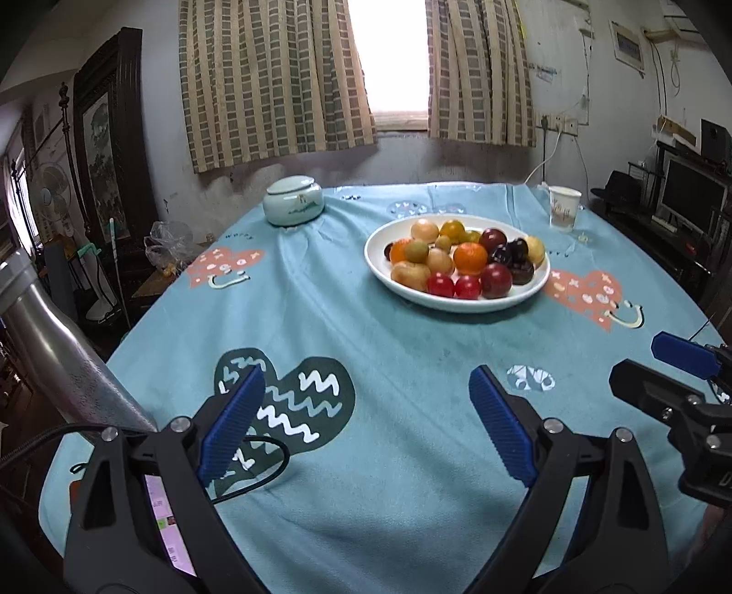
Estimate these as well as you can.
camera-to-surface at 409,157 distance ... 1107 mm
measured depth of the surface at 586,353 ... 225 mm
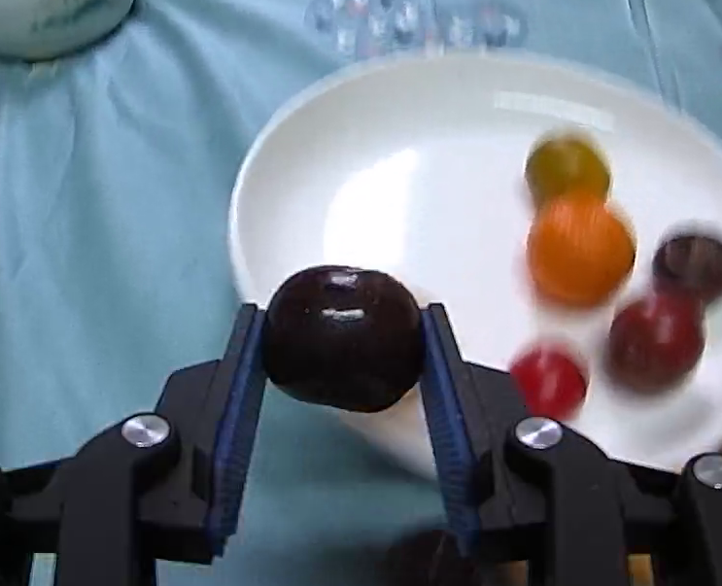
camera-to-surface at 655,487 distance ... 81 mm
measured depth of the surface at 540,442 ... 82 mm
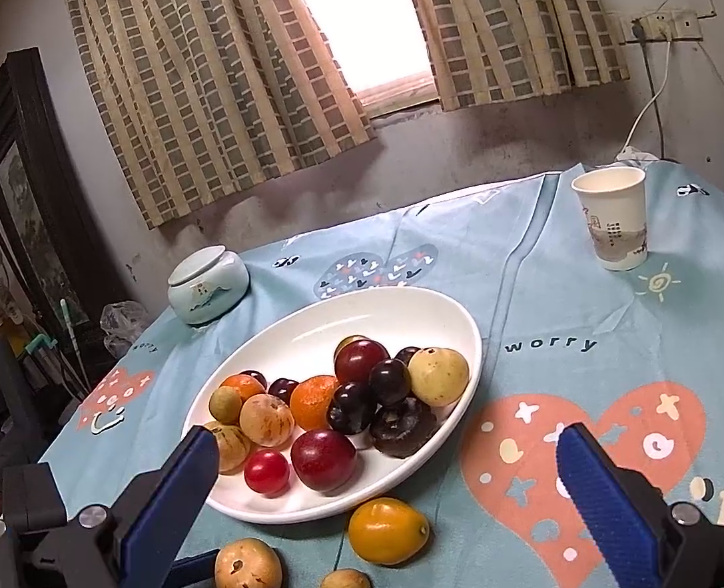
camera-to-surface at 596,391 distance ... 231 mm
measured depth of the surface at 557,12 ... 670 mm
